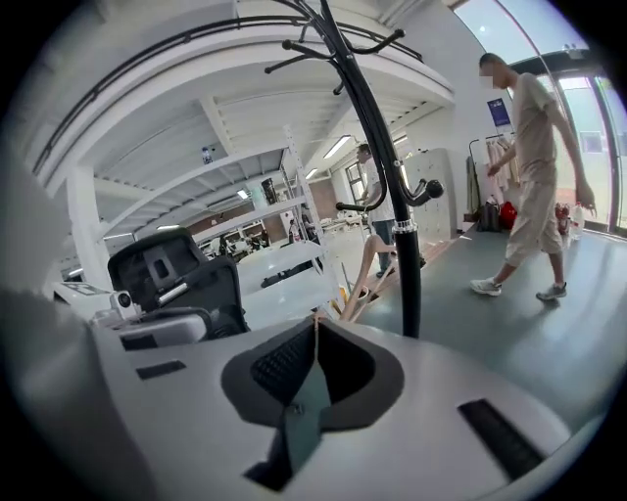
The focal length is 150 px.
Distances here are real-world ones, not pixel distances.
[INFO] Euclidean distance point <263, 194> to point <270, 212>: 0.16 m.
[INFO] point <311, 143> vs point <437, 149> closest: Point <437, 149>.
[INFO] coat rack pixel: <408, 283>
